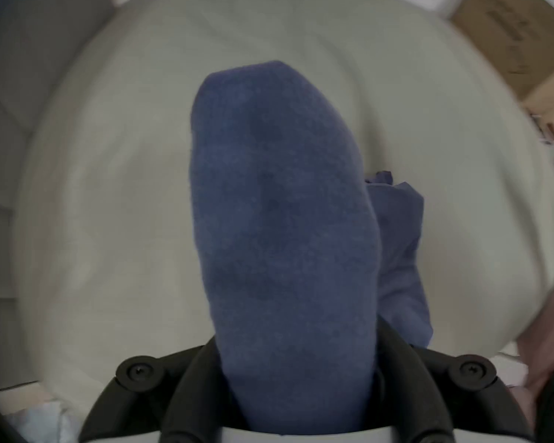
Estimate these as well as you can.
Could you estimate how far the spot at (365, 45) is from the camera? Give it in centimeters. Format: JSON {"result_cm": 26.3}
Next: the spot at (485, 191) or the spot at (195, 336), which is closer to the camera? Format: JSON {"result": "spot at (195, 336)"}
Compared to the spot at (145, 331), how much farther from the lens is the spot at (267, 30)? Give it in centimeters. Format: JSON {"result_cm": 9.2}
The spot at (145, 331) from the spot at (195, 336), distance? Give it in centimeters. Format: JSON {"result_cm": 5.6}
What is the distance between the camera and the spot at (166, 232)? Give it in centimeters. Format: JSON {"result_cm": 18.7}
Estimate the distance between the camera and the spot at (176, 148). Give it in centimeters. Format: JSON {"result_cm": 20.6}
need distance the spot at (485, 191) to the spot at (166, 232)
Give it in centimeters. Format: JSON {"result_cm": 41.4}
